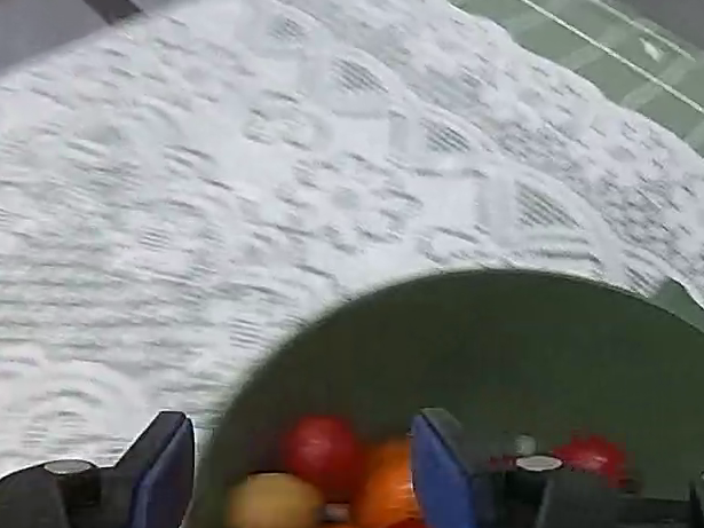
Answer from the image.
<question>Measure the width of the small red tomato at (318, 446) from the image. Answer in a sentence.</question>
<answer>The width of the small red tomato at (318, 446) is 0.029 m.</answer>
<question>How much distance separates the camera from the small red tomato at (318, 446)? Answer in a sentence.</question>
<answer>The image puts the small red tomato at (318, 446) at a depth of 0.262 m.</answer>
